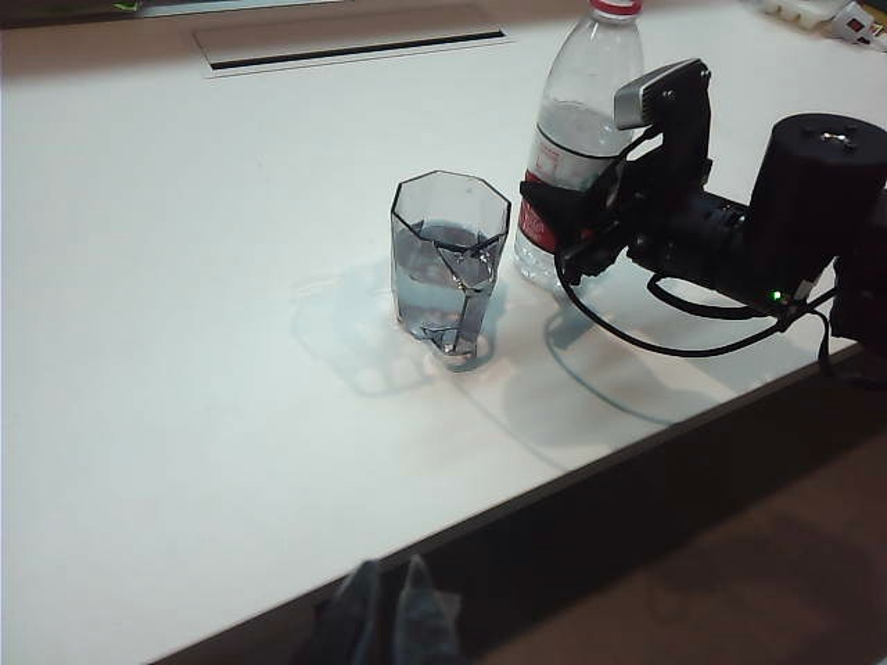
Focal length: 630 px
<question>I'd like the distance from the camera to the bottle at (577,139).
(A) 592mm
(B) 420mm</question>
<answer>B</answer>
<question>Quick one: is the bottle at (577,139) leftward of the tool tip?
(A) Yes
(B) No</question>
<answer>B</answer>
